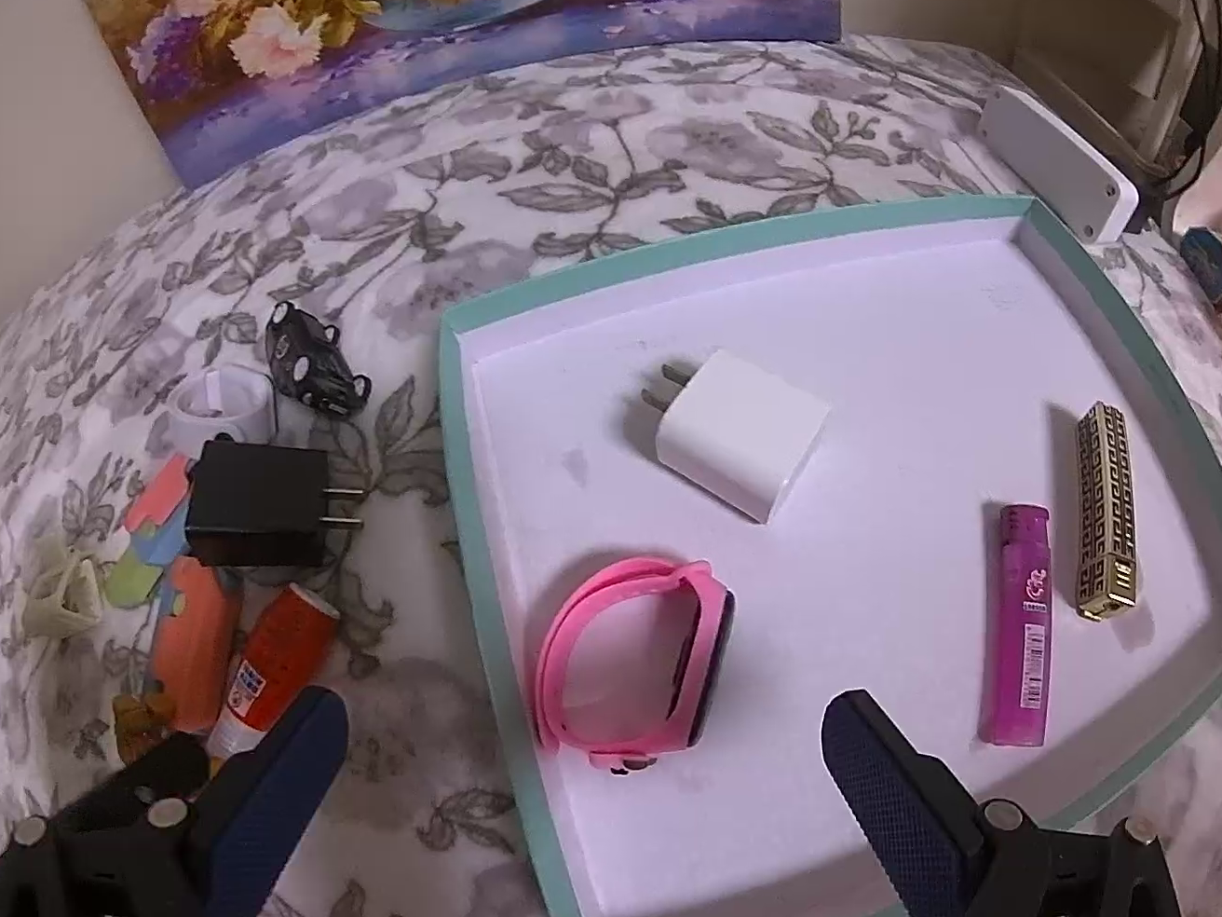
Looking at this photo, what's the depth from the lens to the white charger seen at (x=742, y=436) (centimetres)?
16.1cm.
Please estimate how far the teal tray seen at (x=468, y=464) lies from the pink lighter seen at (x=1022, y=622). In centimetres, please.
18.6cm.
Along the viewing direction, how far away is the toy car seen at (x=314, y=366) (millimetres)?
201mm.
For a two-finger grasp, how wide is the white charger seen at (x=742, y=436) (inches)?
1.7in.
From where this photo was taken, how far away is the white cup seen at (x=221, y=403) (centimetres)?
22.5cm.
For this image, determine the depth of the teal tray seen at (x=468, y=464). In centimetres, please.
18.0cm.
